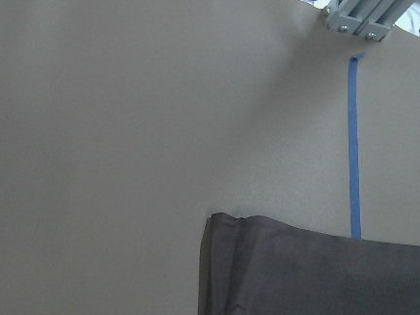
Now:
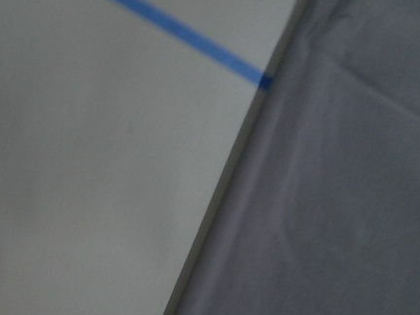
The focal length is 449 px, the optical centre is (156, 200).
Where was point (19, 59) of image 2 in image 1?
out of view
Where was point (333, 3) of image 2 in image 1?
[224, 297]
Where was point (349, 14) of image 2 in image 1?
[238, 301]
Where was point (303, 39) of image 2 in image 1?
out of view
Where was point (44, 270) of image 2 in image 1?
out of view
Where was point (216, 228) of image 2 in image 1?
out of view
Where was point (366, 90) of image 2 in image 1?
out of view
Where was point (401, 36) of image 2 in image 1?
[282, 298]
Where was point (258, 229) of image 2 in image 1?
out of view
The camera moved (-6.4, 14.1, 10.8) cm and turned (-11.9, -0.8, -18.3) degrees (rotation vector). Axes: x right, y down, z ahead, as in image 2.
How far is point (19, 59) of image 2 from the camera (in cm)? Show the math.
Match in image 1: out of view, so can't triangulate
Depth ≈ 23.5 cm
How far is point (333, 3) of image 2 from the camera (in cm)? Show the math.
Match in image 1: (224, 297)
Lens distortion: small
Without the rotation = (224, 297) rotated by (11.9, 0.8, 18.3) degrees = (210, 221)
Shift in y = 221 - 3 = 218 px
Pixels from centre = 221 - 200 = 21 px
Depth = (focal length * move down - pixels from centre * move ahead) / shift = (449 * 14.1 - 21 * 10.8) / 218 = (6330.9 - 226.8) / 218 = 6104.1 / 218 = 28.0 cm
